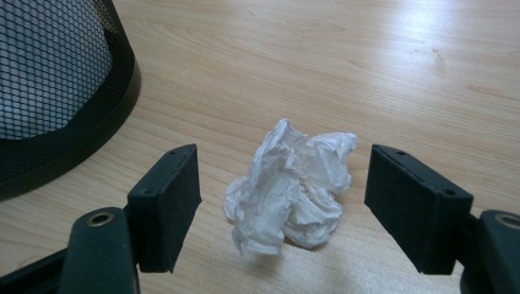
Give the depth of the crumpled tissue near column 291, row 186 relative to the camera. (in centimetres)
13
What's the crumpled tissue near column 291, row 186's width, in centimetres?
6
